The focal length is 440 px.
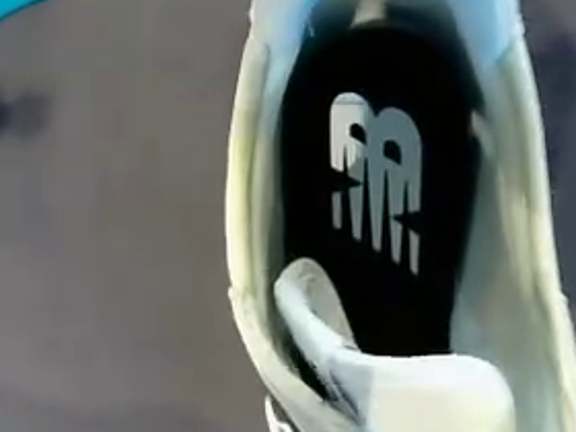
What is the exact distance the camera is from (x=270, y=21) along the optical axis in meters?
0.095

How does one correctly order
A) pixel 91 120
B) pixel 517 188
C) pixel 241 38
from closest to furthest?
pixel 517 188 < pixel 241 38 < pixel 91 120

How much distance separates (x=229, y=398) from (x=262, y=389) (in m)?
0.020

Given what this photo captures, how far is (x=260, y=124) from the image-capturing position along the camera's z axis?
0.103 metres

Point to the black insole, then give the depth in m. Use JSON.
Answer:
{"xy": [361, 202], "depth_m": 0.140}

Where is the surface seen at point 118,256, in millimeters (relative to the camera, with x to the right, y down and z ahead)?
(-87, 16, 209)

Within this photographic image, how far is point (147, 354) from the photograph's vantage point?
0.213 meters

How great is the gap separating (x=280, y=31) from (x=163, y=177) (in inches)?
4.62

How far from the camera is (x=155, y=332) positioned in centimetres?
21.0

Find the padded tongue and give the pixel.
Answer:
(422,414)

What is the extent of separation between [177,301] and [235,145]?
0.400 ft

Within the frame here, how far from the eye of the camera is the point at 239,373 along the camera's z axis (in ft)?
0.661

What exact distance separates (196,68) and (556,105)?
0.511ft

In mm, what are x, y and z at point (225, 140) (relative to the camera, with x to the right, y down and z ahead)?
(-28, -33, 188)

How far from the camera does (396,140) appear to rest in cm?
13.3

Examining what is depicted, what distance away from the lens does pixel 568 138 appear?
153mm

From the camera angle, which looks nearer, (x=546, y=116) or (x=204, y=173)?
(x=546, y=116)

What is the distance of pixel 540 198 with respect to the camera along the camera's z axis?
0.082 meters
